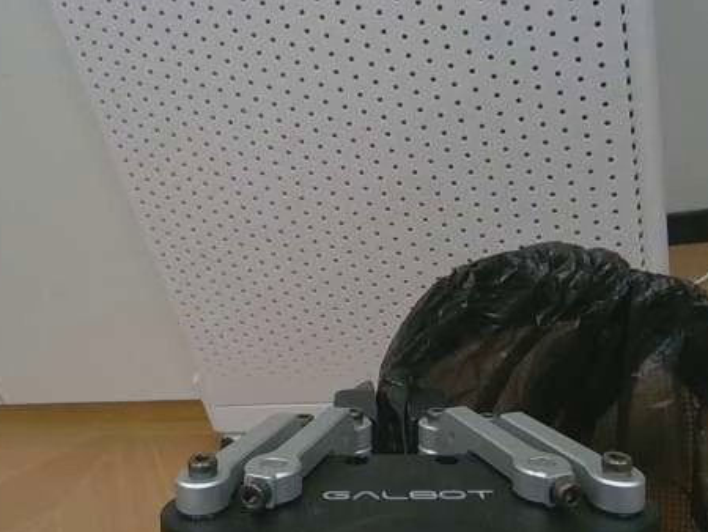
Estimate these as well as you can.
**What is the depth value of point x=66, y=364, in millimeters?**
885 millimeters.

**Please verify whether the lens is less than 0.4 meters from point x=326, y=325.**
No.

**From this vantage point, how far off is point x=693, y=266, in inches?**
38.5 inches.

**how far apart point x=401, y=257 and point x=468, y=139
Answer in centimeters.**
13.5 centimeters.

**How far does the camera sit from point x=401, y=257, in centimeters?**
61.2 centimeters.

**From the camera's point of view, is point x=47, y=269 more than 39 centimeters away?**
Yes.

